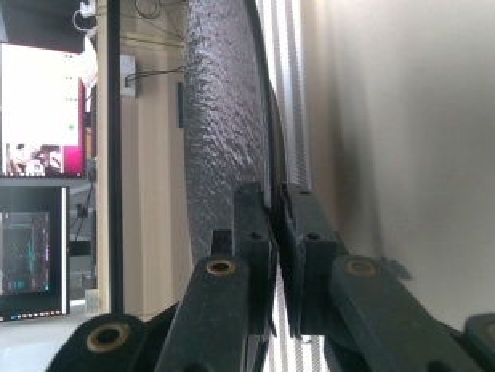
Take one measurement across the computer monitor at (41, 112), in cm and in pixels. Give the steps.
Physical size ≈ 59.9 cm
Endpoints: (41, 48), (41, 177)
Size in the image = 177 - 48 = 129 px
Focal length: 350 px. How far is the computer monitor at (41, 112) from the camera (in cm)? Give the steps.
Distance from the camera = focal length × physical size / size in the image = 350 × 59.9 / 129 = 162.5 cm
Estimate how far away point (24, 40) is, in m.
1.611
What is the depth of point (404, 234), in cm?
17.0
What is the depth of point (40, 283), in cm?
158.4
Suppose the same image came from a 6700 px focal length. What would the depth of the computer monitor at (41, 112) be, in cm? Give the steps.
Distance from the camera = focal length × physical size / size in the image = 6700 × 59.9 / 129 = 3111.1 cm
